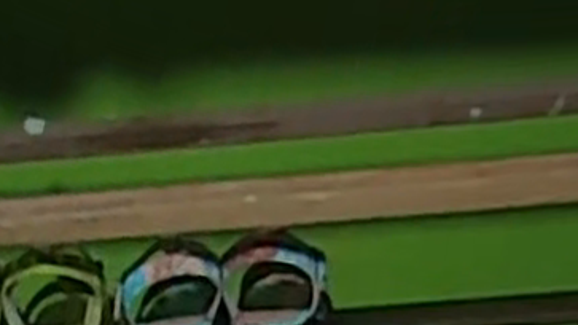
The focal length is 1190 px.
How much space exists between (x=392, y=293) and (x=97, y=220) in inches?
13.78

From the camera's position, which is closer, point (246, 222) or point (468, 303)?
point (246, 222)

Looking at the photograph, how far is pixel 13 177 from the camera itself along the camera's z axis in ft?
3.562

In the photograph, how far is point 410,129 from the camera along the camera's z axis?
3.416ft

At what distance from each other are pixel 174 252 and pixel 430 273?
289mm

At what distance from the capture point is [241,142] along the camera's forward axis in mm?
1041

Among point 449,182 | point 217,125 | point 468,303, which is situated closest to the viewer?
point 449,182

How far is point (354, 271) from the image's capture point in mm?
1084

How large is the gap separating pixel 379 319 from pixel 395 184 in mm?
287

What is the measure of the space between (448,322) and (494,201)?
262 millimetres

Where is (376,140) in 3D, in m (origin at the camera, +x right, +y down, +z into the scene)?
(0.076, -0.019, 1.048)

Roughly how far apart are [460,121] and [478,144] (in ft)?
0.151

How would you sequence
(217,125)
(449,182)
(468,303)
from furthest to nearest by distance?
(468,303) → (217,125) → (449,182)

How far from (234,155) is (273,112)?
0.232 ft

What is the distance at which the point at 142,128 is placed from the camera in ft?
3.314

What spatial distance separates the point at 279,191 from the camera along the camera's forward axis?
0.890 meters

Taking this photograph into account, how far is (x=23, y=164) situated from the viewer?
41.98 inches

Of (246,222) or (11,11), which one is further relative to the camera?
(11,11)

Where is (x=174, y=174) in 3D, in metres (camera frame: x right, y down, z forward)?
(-0.104, 0.011, 1.077)

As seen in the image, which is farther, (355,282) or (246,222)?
(355,282)

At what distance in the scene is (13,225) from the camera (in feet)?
2.869

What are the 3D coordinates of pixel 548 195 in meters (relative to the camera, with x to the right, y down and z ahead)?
(0.192, 0.024, 0.890)

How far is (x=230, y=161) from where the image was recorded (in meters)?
1.072
